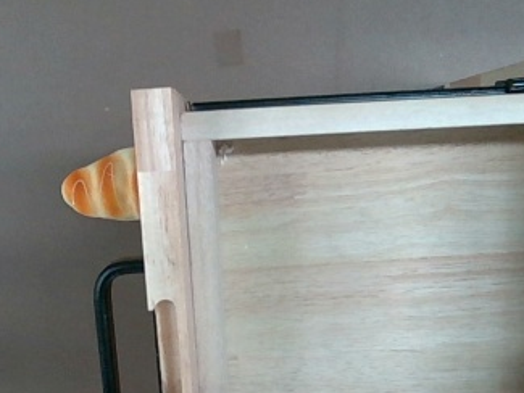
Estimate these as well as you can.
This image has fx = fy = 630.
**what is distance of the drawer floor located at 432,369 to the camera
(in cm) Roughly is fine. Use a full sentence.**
The estimated depth of the drawer floor located at 432,369 from the camera is 37 cm.

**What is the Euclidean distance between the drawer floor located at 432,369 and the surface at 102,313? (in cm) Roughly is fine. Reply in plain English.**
Straight-line distance, the drawer floor located at 432,369 to the surface at 102,313: 20 cm.

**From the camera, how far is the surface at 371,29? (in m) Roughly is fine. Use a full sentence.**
The distance from the camera to the surface at 371,29 is 0.57 m.

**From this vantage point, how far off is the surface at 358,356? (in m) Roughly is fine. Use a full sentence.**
The camera is separated from the surface at 358,356 by 0.37 m.

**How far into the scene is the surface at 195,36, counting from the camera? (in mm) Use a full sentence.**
Looking through the camera, the surface at 195,36 is about 557 mm away.

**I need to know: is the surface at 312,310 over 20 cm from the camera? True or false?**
True.

